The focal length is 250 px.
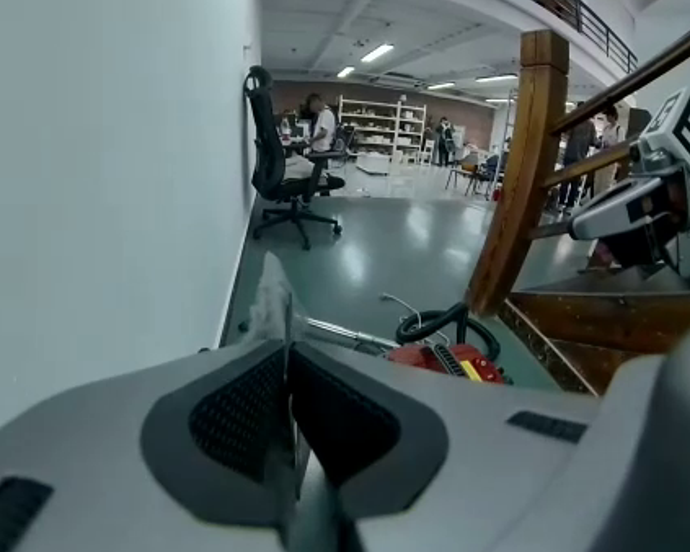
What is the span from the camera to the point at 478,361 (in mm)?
483

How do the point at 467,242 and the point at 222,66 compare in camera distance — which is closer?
the point at 222,66

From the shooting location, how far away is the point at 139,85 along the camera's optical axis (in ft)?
0.681

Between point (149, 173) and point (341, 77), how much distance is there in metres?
5.313

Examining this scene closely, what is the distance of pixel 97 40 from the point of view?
0.324 feet

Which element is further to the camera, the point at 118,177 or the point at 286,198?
the point at 286,198

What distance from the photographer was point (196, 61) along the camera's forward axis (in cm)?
38.8

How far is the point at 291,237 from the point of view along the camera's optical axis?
67.94 inches

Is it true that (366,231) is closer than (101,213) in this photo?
No

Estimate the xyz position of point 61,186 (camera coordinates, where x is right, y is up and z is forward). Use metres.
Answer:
(-0.263, 0.071, 0.124)

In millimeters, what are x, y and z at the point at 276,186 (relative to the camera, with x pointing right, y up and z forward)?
(-401, 531, 1362)

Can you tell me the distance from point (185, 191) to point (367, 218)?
191.5 centimetres

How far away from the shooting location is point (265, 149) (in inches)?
51.35

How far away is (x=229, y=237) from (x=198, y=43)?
768 mm

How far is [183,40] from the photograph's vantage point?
0.294 meters

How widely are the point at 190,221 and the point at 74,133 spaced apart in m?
0.395

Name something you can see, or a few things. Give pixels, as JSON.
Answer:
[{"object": "bag", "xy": [273, 294]}]

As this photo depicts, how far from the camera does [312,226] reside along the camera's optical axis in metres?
1.939
